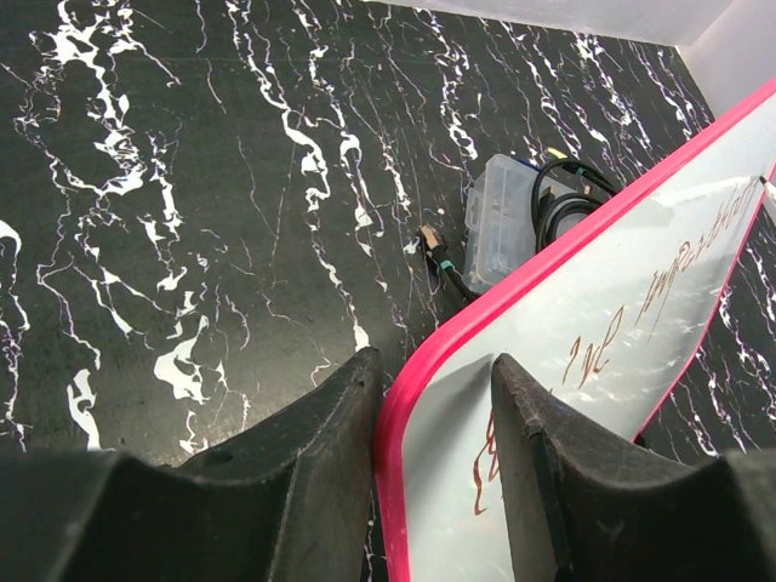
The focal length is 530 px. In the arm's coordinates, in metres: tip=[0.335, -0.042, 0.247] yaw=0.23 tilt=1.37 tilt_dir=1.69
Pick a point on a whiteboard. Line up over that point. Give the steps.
Whiteboard: pixel (597, 314)
Spot straight below the gripper: (434, 358)
Error right in the image ~ 0.078 m
Error up in the image ~ 0.035 m
Image right, in the arm's axes = (cos(yaw), sin(yaw)) = (cos(0.23), sin(0.23)) = (0.974, 0.228)
Image up, in the arm's axes = (-sin(yaw), cos(yaw)) = (-0.228, 0.974)
Move = error right * image right + error up * image up = 0.078 * (0.974, 0.228) + 0.035 * (-0.228, 0.974) = (0.068, 0.052) m
New position = tip + move = (0.335, -0.042) + (0.068, 0.052) = (0.403, 0.010) m
Length of the move = sqrt(0.068**2 + 0.052**2) = 0.086 m
Lined up before moving (within 0.02 m)? 0.086 >= 0.02, so no
